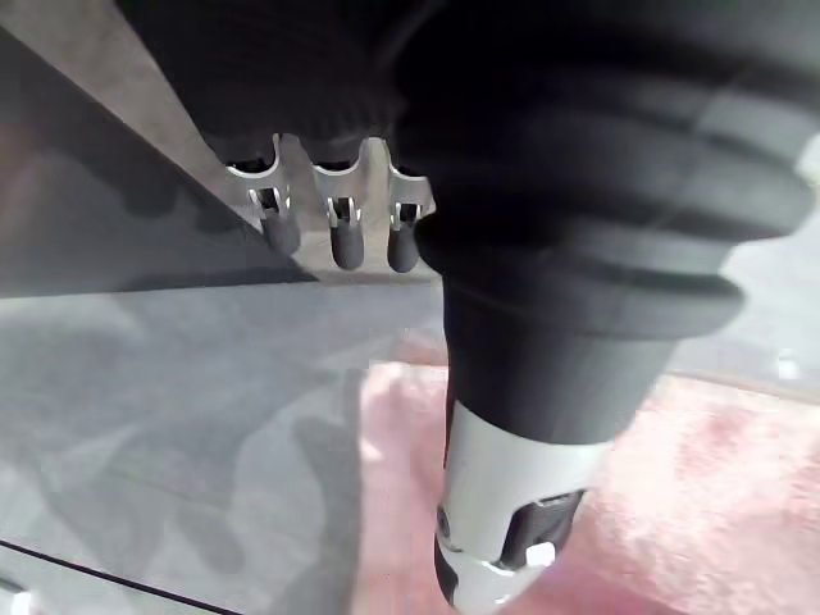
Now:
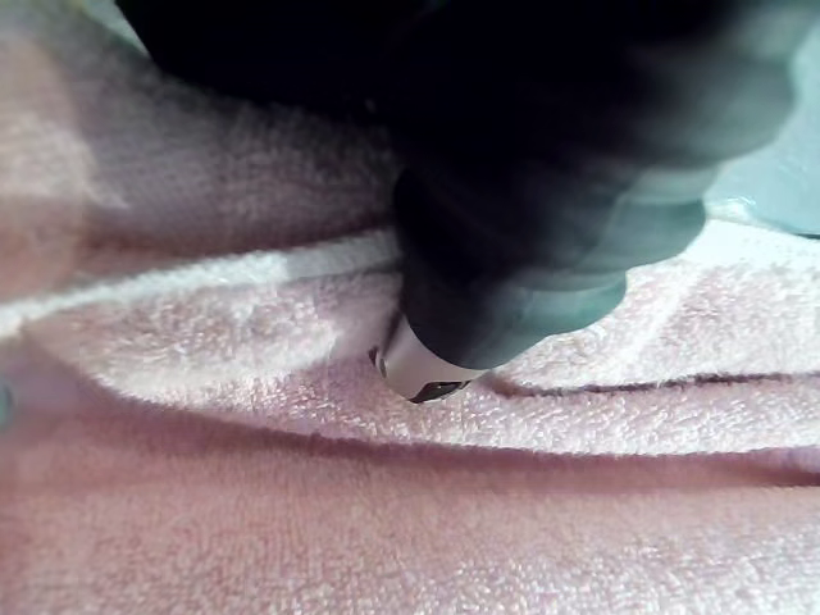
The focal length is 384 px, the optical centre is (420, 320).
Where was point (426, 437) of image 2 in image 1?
out of view
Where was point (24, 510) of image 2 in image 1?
out of view
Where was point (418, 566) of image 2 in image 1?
out of view
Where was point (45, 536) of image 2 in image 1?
out of view
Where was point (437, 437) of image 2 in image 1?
out of view
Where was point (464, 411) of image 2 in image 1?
out of view
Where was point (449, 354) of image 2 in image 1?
moved
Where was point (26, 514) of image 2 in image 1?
out of view
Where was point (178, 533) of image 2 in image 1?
out of view
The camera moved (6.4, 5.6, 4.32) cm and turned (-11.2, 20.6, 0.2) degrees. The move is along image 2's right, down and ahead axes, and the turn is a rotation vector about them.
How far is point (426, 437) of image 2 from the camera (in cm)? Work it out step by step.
In image 1: out of view, so can't triangulate
Estimated depth ≈ 10.8 cm
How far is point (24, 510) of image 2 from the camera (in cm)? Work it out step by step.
In image 1: out of view, so can't triangulate
Estimated depth ≈ 10.2 cm
